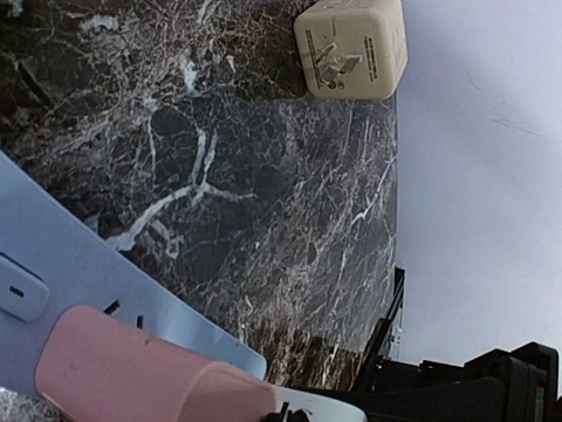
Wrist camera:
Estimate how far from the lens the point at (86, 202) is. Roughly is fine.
The point at (86, 202) sits about 0.12 m away.
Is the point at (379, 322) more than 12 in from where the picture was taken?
yep
